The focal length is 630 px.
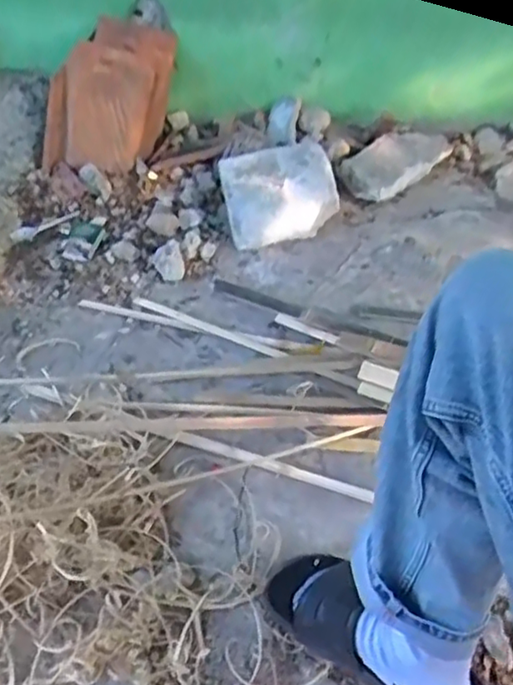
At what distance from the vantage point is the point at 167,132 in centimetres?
161.2

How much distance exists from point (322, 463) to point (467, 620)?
0.380 metres

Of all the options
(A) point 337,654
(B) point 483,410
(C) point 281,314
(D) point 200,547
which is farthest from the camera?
(C) point 281,314

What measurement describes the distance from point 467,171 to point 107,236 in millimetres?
879

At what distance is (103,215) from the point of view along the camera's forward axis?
1.416 meters

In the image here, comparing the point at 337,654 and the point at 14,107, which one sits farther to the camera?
the point at 14,107

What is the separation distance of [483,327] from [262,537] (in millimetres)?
518

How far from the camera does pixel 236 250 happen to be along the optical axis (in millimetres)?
1326

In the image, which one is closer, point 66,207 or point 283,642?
point 283,642

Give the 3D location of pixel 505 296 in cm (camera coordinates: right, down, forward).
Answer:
(17.1, -3.2, 42.9)

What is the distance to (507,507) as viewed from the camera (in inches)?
16.25

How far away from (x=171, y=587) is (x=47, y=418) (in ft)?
1.194

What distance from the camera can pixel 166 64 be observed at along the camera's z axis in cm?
143.5

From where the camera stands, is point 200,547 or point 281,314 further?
point 281,314

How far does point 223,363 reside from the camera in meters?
1.100

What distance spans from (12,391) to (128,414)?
21.7 centimetres

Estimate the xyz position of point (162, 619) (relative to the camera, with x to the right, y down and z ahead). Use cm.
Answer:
(-11.9, 35.2, 79.1)

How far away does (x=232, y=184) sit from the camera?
134.2 centimetres

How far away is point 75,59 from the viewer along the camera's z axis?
141.4cm

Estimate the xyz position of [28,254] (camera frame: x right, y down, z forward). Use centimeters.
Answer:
(-48.4, -18.6, 134.0)

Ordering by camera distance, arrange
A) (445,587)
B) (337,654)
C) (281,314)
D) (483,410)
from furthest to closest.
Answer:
(281,314) > (337,654) > (445,587) > (483,410)

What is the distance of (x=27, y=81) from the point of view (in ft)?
5.257

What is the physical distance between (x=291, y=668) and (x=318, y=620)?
76mm
